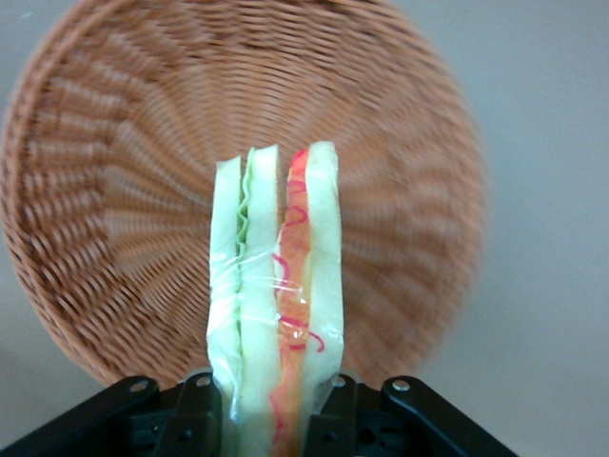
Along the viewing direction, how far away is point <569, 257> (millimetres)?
260 millimetres
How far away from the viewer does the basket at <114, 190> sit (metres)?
0.27 metres
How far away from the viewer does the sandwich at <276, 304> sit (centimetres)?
11 centimetres
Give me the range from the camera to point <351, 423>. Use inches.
4 inches
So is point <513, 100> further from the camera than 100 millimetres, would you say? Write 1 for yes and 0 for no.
1
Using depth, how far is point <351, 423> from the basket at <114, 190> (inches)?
10 inches
